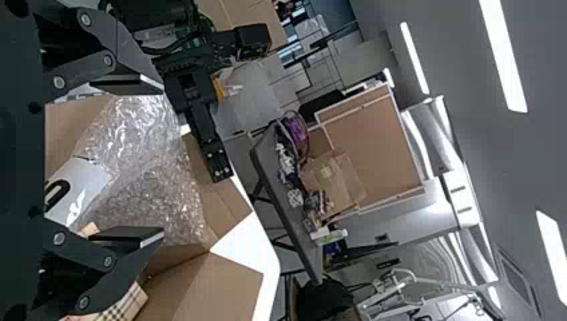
more distant: the spot at (385, 162) or the spot at (371, 48) = The spot at (371, 48).
camera-to-spot at (425, 137) distance = 4.42 metres.
distance from the spot at (439, 241) to the spot at (355, 308) = 3.40 metres.
the spot at (439, 241) minus the spot at (355, 308) depth = 2.71 metres.
farther one between the spot at (265, 246) and the spot at (310, 248) = The spot at (310, 248).
real distance the spot at (371, 48) to the spot at (385, 162) = 2.89 metres.
